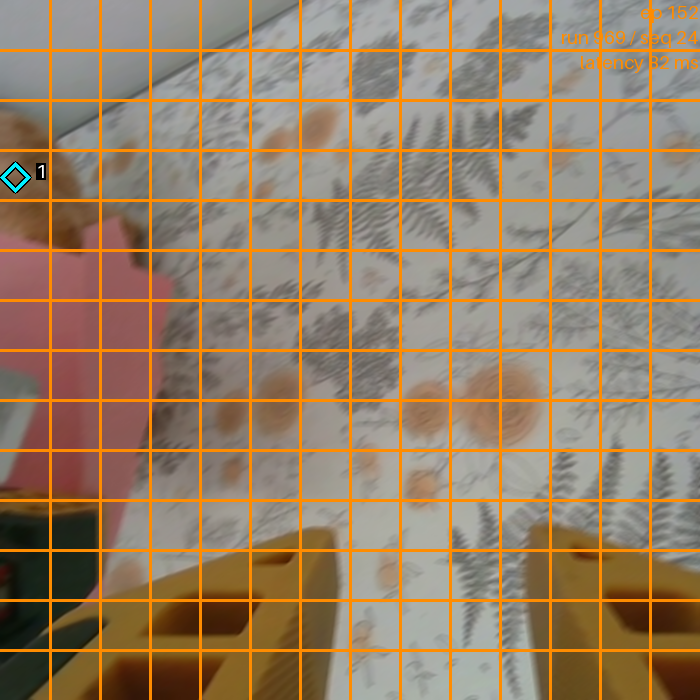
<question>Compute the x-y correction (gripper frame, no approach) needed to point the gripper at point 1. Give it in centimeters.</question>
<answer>That's 27.9 cm to the left and 0.2 cm up.</answer>
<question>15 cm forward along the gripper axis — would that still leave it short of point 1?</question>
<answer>yes</answer>
